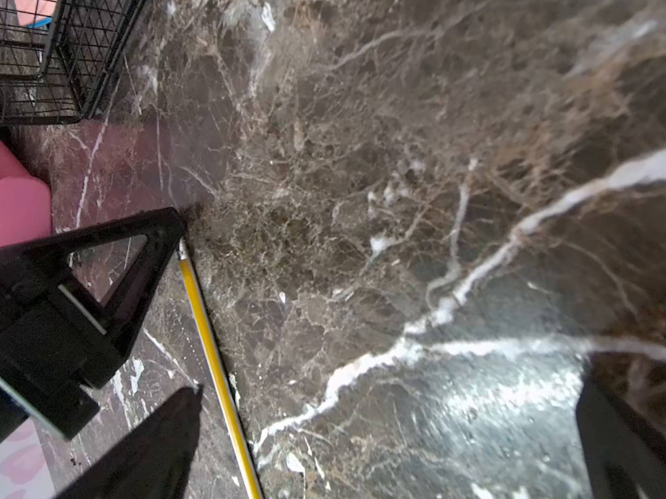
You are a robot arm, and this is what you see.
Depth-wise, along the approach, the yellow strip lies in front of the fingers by 9.2 cm.
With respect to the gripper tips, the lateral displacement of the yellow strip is 9.9 cm left.
